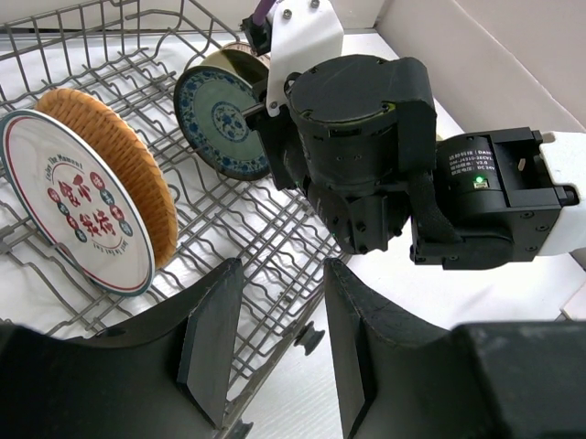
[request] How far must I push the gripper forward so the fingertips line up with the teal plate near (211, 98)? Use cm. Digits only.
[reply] 30.9
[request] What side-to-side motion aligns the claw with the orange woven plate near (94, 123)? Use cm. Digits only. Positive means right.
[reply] -14.6
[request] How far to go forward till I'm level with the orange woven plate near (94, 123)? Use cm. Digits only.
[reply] 14.9
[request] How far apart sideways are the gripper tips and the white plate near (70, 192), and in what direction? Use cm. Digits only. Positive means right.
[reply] -18.9
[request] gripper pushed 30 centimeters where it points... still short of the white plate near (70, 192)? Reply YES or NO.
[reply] NO
